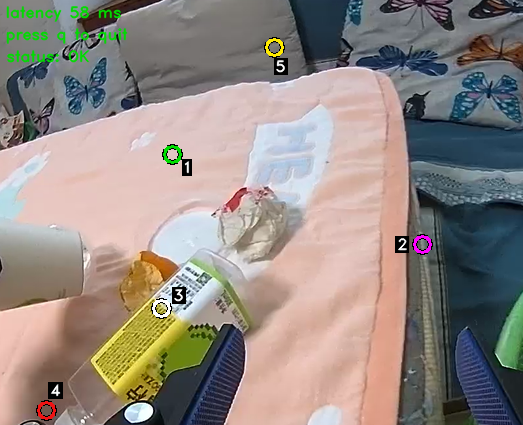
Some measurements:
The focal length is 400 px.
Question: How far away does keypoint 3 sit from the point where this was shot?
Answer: ~9.5 inches

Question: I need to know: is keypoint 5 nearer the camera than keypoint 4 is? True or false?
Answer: False

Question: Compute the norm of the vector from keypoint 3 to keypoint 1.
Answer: ~11.8 inches

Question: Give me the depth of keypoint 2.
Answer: ~12.1 inches

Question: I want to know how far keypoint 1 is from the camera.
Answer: ~19.9 inches

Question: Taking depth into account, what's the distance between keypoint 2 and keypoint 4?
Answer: ~13.3 inches

